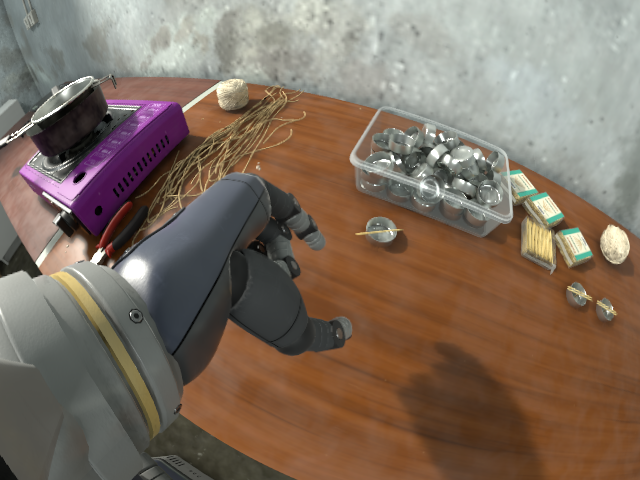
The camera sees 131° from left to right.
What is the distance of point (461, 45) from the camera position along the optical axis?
36.3cm

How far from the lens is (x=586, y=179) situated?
40.3 cm

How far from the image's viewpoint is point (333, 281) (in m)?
0.315

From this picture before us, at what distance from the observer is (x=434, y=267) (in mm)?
326

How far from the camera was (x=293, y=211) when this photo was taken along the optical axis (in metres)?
0.179

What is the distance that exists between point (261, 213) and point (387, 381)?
0.223 meters

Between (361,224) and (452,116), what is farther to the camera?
(452,116)

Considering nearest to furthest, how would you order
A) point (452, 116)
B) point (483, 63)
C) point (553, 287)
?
point (553, 287) → point (483, 63) → point (452, 116)

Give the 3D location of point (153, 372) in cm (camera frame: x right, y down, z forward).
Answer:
(-4.0, 3.2, 5.4)

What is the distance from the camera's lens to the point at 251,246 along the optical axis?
0.585ft

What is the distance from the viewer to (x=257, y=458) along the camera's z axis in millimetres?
206

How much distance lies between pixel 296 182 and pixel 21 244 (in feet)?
7.337

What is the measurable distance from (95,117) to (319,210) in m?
0.417

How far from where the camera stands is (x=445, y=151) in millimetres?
345

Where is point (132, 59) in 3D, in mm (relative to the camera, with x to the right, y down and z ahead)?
(-647, -623, 670)

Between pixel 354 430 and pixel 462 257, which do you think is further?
pixel 462 257

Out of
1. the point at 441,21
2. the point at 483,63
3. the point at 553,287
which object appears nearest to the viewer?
the point at 553,287

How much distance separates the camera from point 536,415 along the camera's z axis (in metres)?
0.214

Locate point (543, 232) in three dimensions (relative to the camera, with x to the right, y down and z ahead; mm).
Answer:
(351, -12, 342)

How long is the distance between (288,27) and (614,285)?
2.685ft

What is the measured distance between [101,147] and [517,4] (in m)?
0.712

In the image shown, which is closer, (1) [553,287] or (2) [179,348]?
(2) [179,348]

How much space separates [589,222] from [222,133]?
0.748 m
